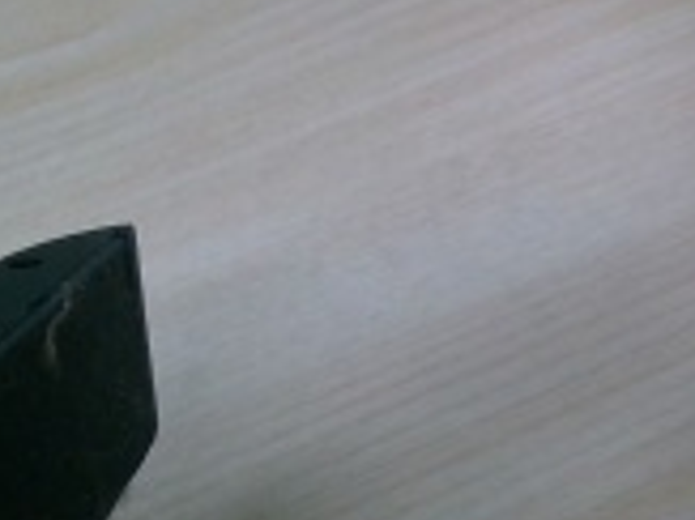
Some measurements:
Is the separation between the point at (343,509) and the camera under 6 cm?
No

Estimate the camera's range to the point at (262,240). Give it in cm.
13.0 cm

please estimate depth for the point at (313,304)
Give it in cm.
12.5 cm

